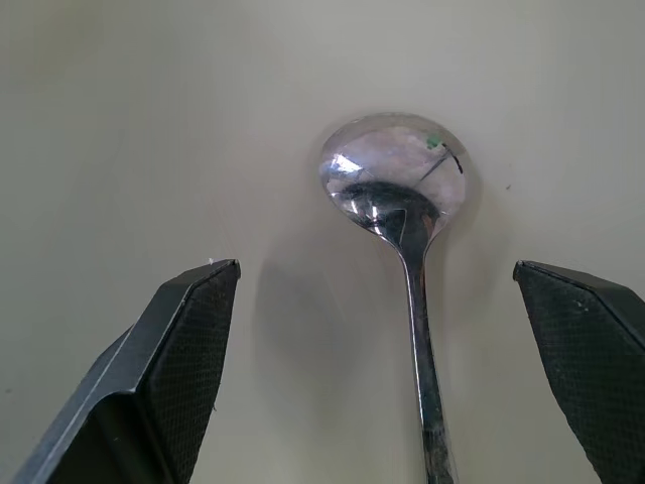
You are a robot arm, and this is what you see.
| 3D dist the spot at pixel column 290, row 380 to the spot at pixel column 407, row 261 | 4.5 cm |
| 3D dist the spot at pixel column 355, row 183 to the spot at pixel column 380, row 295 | 3.3 cm |
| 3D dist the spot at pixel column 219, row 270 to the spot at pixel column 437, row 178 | 6.6 cm |
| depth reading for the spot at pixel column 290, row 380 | 10.5 cm |
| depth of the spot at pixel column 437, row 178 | 11.3 cm |
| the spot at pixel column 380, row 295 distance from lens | 11.1 cm |
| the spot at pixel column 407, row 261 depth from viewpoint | 10.8 cm |
